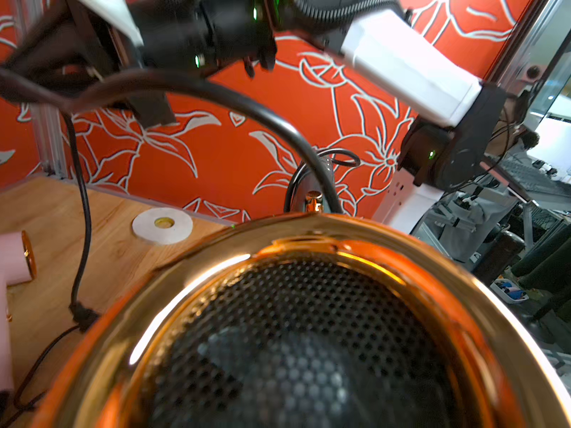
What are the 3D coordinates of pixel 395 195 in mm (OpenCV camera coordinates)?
(188, -29, 391)

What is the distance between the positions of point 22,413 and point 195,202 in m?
0.409

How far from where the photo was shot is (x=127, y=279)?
0.391 metres

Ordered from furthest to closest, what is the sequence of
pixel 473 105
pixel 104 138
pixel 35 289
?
pixel 104 138 > pixel 35 289 > pixel 473 105

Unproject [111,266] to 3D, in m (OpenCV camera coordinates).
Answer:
(-0.265, 0.076, 0.398)

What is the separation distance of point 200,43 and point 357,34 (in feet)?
0.425

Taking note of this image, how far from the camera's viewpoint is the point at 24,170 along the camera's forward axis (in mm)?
495

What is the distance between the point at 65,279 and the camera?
1.202 ft

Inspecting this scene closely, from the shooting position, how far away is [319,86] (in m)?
0.501

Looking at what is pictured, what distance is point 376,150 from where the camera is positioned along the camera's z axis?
0.561m

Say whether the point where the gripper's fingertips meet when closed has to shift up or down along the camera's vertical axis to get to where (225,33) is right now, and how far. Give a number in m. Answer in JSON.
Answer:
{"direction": "up", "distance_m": 0.181}

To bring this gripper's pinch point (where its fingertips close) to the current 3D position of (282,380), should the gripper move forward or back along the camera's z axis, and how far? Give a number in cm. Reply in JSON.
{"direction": "back", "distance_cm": 3.8}

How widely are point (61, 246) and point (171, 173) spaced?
235 mm

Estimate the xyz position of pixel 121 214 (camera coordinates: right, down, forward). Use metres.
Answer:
(-0.304, 0.000, 0.479)

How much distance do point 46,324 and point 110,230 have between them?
15.8 centimetres

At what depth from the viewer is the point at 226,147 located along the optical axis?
535 millimetres

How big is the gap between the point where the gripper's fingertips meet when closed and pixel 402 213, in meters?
0.333

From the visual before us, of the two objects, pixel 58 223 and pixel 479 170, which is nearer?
pixel 479 170

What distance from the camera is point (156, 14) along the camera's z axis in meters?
0.168

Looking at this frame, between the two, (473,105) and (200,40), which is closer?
(200,40)

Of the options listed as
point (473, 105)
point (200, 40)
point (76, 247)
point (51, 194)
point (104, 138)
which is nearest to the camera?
point (200, 40)

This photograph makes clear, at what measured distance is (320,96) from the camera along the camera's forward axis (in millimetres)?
512

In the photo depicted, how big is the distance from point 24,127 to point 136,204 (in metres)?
0.259

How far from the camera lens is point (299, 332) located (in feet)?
0.209

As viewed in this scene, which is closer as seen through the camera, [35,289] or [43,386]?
[43,386]

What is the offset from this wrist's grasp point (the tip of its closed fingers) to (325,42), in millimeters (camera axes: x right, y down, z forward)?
(27, -187, 106)

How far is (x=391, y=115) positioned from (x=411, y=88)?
0.327 meters
